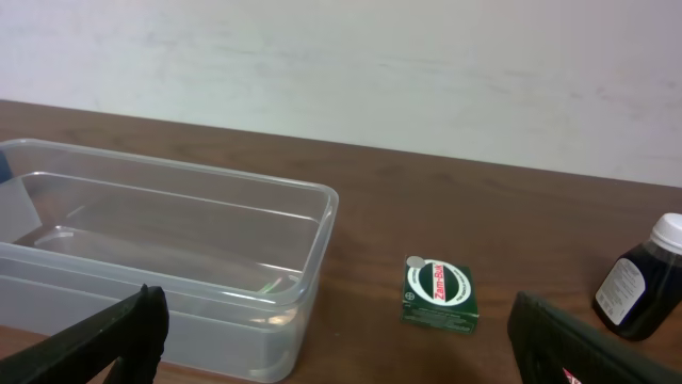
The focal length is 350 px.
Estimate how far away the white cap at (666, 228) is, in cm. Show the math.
Physical size ≈ 2.8 cm
Opposite edges: (666, 213), (666, 249)
Size in pixels = 249 − 213 = 36 px
Distance = focal length × physical size ÷ size in pixels = 350 × 2.8 ÷ 36 = 27.2 cm
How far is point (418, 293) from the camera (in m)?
0.30
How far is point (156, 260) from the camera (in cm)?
33.8
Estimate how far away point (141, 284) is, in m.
0.21
